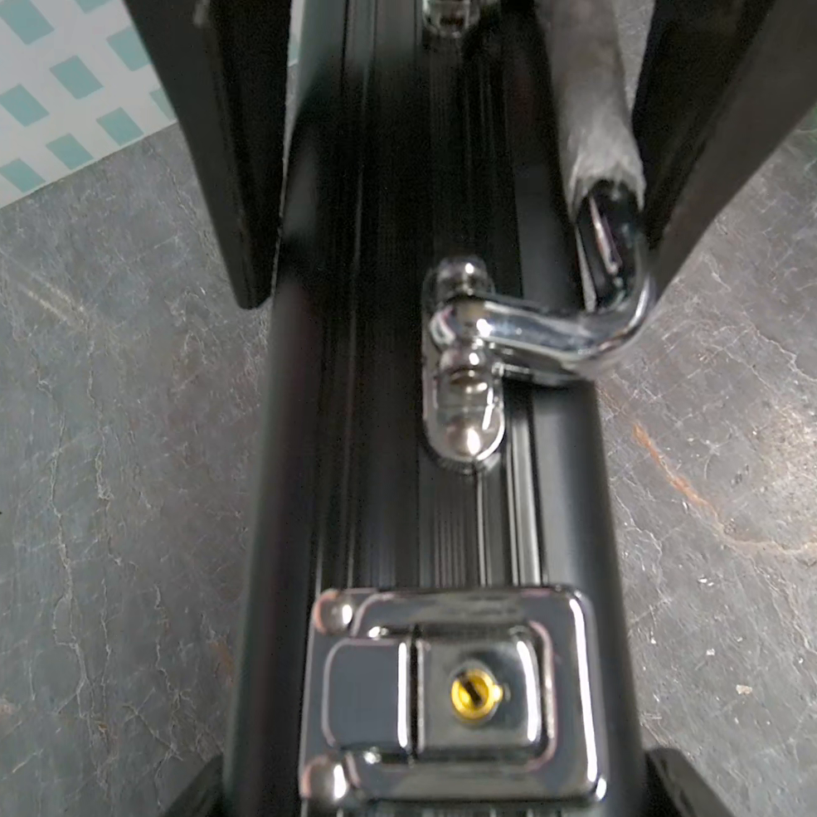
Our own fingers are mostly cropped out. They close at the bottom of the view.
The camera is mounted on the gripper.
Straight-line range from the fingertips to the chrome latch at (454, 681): 34 millimeters.
